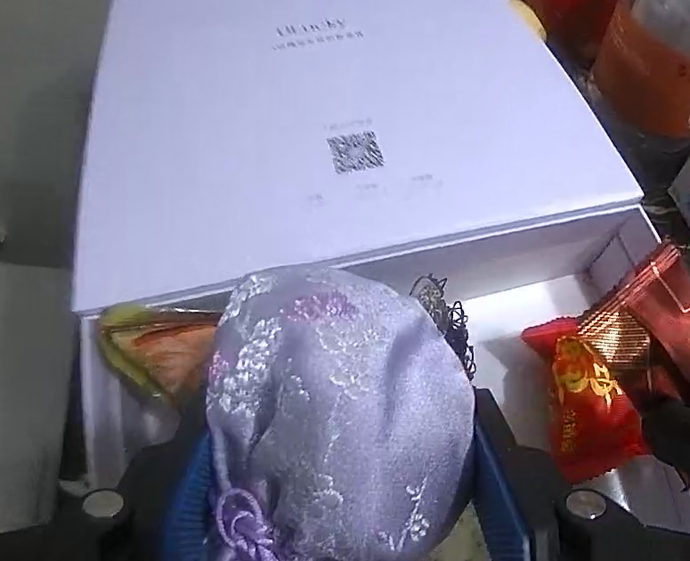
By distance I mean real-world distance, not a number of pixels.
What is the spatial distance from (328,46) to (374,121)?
2.16 inches

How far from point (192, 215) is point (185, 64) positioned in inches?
3.63

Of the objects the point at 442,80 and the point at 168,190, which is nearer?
the point at 168,190

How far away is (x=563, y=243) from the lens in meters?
0.212

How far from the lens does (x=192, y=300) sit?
0.179m

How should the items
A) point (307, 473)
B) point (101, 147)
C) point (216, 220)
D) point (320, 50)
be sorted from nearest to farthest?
point (307, 473) < point (216, 220) < point (101, 147) < point (320, 50)

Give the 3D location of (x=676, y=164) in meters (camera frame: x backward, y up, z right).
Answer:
(-0.273, 0.066, 0.194)

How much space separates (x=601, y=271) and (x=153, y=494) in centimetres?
21.6

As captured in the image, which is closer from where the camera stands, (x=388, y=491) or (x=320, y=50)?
(x=388, y=491)

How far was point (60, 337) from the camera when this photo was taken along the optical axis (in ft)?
1.768

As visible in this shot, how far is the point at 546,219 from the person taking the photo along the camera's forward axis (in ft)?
0.637

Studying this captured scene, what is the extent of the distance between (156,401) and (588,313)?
0.469 ft

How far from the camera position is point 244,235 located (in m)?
0.189

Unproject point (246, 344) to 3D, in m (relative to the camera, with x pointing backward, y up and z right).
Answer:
(-0.099, -0.012, -0.018)

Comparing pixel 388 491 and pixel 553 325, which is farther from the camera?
pixel 553 325

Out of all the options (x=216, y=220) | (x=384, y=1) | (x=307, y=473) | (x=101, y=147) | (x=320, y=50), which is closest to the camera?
(x=307, y=473)

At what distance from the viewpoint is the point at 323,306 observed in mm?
102

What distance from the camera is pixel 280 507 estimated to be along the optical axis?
0.282ft

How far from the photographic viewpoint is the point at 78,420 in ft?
0.719

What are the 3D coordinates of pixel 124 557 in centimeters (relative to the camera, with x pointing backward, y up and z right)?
(-6.8, -4.1, -3.2)

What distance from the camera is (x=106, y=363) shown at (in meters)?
0.179

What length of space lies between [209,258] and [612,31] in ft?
0.824

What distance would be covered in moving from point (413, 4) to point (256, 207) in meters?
0.151
